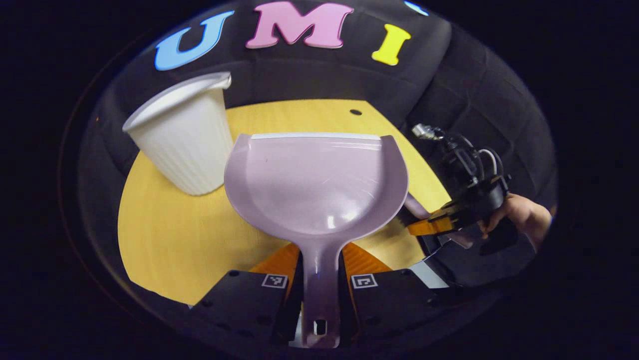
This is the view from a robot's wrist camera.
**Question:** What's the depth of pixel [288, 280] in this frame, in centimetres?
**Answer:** It's about 8 centimetres away.

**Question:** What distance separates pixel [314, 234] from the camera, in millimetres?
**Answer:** The camera is 140 millimetres from pixel [314, 234].

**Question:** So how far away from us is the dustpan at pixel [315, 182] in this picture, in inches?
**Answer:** The dustpan at pixel [315, 182] sits about 6 inches away.

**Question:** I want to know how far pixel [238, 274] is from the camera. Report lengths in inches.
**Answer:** It's about 3 inches away.

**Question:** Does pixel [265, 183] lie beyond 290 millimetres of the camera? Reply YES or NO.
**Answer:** NO.

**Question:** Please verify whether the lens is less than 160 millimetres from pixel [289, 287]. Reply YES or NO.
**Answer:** YES.

